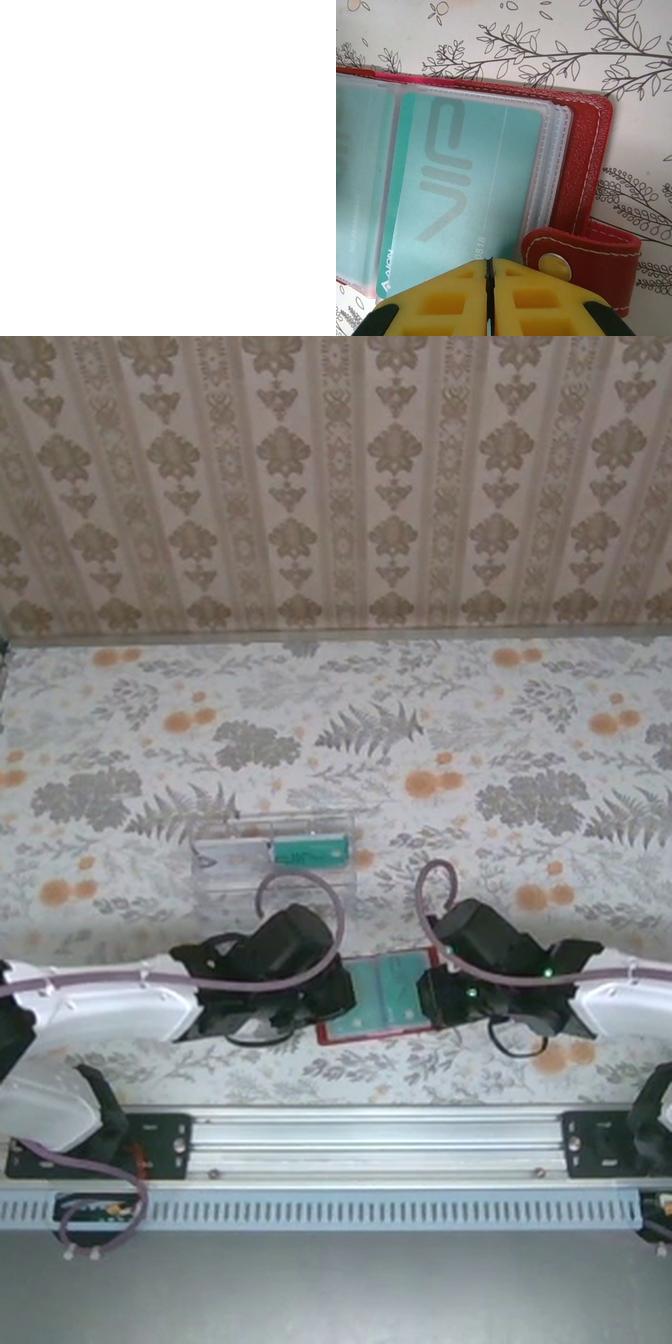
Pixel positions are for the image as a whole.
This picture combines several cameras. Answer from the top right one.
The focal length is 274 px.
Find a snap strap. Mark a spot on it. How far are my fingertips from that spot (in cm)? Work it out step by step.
Where the fingertips would meet: at (490, 271), depth: about 9.3 cm
Snap strap: at (589, 260), depth: about 7.4 cm
Forward = object depth - fingertip depth = 7.4 - 9.3 = -1.9 cm
Right of the fingertips: about 2.7 cm
Down from the fingertips: about -1.0 cm
Total distance = sqrt(forward^2 + right^2 + down^2) = sqrt((-1.9)^2 + 2.7^2 + (-1.0)^2) = 3.4 cm
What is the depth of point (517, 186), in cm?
9.2
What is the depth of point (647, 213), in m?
0.087
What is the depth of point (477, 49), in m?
0.108
